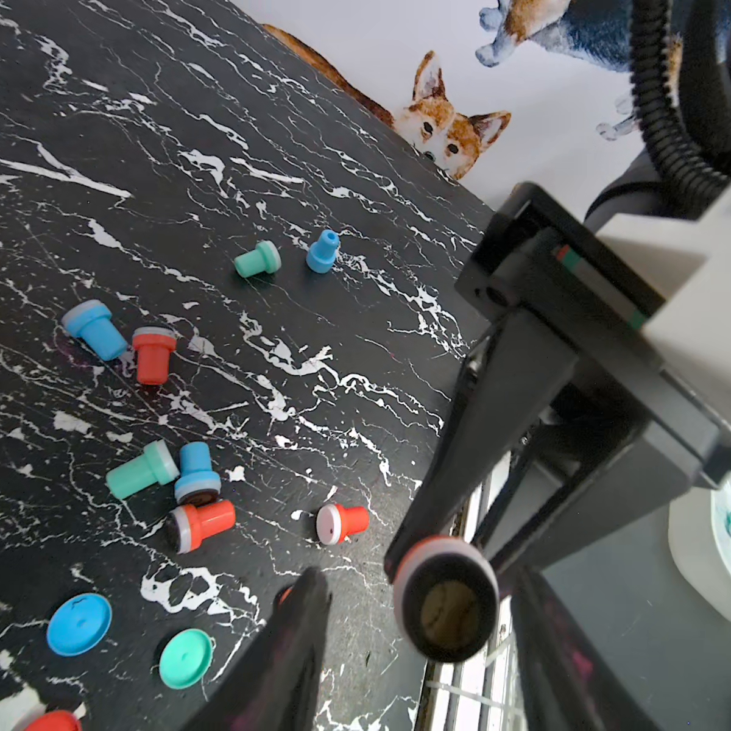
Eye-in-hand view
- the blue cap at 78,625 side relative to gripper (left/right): left
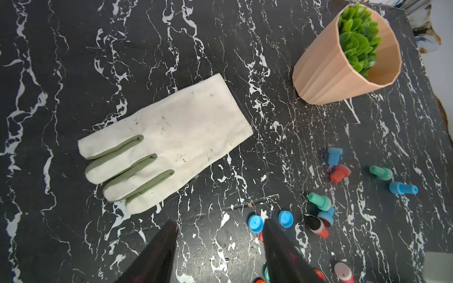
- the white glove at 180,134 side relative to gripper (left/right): left
